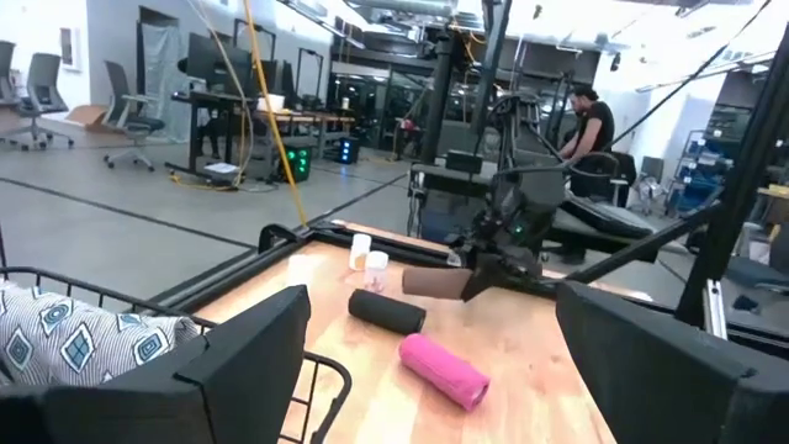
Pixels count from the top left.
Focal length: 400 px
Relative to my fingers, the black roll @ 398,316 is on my left.
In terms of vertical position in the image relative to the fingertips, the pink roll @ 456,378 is further down.
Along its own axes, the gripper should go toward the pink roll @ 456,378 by 51 millimetres right and 238 millimetres down.
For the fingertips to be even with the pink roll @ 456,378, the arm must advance 243 millimetres.
